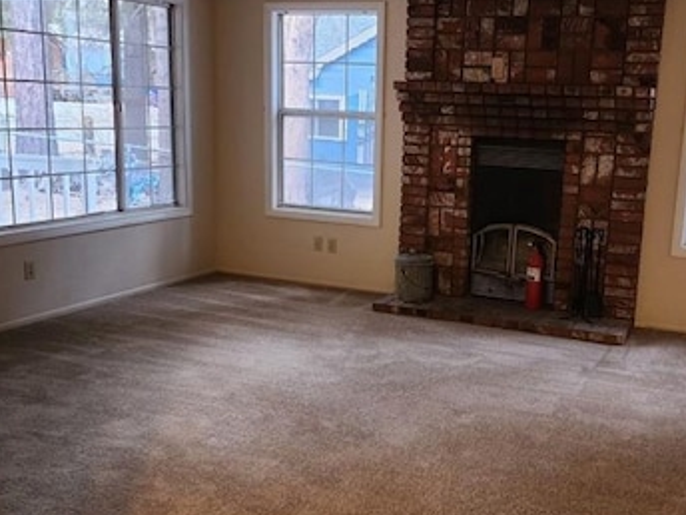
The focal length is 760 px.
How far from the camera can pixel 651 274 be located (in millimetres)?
4693

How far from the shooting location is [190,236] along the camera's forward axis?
19.9 ft

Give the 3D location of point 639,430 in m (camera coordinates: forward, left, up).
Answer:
(3.16, -1.28, -0.75)

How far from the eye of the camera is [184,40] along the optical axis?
18.6ft

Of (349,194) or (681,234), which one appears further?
(349,194)

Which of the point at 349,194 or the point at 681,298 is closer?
the point at 681,298

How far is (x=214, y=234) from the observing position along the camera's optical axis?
20.7 feet

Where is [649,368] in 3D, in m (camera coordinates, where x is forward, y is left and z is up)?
(3.97, -1.66, -0.60)

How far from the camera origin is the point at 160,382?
3808 mm

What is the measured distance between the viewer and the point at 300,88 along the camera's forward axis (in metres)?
5.83

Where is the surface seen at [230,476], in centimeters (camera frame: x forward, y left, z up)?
(282, 40, -79)

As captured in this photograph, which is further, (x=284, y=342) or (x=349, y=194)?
(x=349, y=194)

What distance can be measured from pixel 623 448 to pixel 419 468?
2.82 ft

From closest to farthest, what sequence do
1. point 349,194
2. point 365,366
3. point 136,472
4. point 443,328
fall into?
point 136,472 → point 365,366 → point 443,328 → point 349,194

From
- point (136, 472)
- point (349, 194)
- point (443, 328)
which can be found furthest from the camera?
point (349, 194)

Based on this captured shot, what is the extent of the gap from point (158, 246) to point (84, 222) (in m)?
0.70

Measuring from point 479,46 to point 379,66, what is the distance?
2.51 feet

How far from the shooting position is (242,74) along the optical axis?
19.4 feet

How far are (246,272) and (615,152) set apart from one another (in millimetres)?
3044

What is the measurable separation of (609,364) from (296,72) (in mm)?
3214

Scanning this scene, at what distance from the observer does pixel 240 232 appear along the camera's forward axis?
20.4ft

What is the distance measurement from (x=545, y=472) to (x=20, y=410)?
7.34 feet

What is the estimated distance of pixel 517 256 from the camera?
16.8 ft
